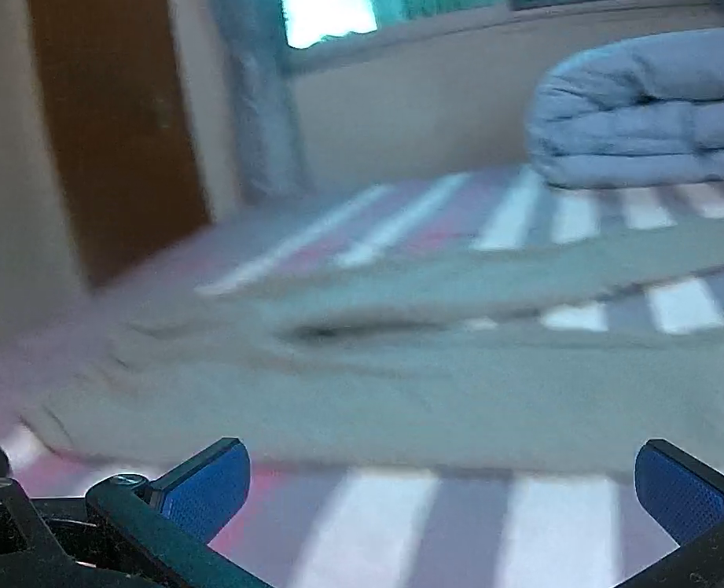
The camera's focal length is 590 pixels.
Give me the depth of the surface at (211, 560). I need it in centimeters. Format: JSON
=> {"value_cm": 7.0}
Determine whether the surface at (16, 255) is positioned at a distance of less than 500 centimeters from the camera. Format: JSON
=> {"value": true}
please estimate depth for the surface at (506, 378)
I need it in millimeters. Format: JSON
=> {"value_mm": 470}
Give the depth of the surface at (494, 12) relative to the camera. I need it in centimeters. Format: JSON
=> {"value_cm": 179.0}
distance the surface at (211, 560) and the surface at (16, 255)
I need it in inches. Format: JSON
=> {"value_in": 106.8}
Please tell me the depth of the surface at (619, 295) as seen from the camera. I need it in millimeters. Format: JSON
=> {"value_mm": 576}
